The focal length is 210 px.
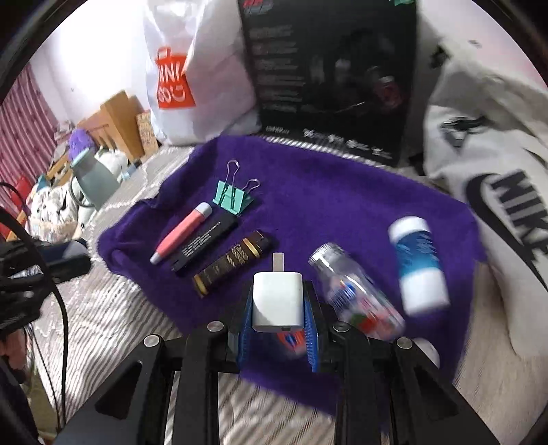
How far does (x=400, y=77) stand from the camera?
0.479 feet

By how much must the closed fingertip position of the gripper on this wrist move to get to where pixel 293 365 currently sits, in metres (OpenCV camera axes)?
(0.010, 0.060, 0.003)

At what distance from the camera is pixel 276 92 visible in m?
0.24

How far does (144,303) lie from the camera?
17.9 cm

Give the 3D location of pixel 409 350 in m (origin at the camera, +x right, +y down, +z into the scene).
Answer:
(0.051, 0.045, 0.061)

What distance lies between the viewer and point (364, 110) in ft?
0.66

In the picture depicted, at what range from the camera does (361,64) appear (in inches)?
6.22

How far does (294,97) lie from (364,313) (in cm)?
25.8

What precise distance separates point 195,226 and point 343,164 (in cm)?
16.9

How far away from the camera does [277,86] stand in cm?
23.1

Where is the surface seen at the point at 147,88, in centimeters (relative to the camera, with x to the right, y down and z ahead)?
(-23.6, -26.1, 25.9)

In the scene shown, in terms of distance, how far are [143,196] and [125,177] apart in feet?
1.64

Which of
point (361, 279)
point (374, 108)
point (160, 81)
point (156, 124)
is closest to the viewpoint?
point (361, 279)

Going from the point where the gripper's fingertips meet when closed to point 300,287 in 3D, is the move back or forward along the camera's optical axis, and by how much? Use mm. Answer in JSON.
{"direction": "back", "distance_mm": 21}

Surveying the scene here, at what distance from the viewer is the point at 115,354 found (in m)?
0.15

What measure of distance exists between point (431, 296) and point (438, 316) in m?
0.04

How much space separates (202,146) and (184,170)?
0.05m

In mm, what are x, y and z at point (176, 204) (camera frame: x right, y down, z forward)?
(-122, -34, 230)

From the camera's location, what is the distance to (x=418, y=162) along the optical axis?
0.773 ft

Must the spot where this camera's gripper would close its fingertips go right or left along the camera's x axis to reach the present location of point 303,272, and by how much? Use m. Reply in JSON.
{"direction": "right", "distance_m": 0.020}

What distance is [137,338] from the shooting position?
157mm

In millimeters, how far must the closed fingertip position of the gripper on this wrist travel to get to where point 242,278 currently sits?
58

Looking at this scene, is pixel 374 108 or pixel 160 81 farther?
pixel 160 81

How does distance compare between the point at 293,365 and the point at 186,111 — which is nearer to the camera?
the point at 293,365

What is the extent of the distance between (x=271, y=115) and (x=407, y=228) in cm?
24.2

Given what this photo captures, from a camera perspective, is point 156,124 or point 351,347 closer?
point 351,347

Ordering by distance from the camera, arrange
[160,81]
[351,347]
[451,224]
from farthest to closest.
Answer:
[160,81]
[451,224]
[351,347]
